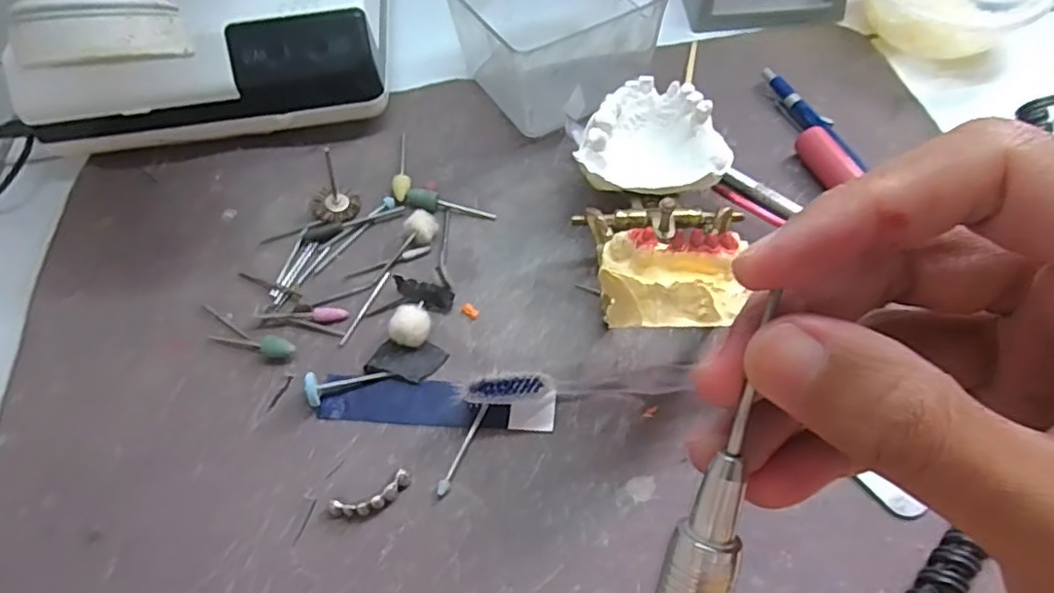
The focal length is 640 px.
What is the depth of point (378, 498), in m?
0.255
